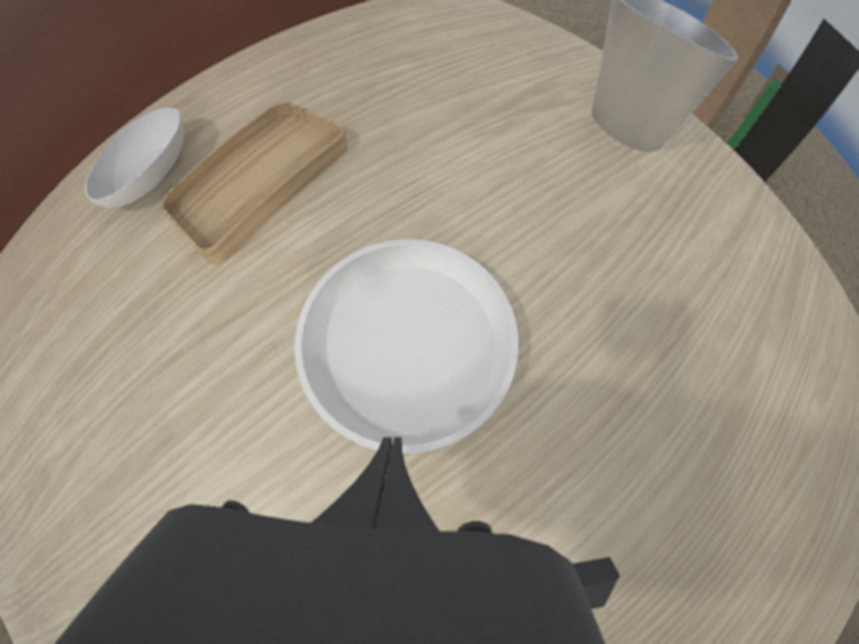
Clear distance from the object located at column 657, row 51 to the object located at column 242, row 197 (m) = 0.179
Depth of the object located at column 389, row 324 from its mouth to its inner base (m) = 0.013
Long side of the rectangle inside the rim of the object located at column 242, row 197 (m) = 0.111
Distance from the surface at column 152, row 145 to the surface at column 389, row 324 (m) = 0.265
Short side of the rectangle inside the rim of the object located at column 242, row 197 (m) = 0.072
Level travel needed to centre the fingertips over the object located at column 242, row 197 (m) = 0.185
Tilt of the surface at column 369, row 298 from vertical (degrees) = 90
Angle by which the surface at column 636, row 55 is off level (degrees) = 82
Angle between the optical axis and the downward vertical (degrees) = 21
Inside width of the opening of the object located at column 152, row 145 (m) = 0.092
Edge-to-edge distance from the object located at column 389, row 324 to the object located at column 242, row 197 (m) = 0.065
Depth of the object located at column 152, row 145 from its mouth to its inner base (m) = 0.027
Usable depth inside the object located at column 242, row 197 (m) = 0.011
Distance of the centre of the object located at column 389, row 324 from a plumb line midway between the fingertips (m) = 0.043
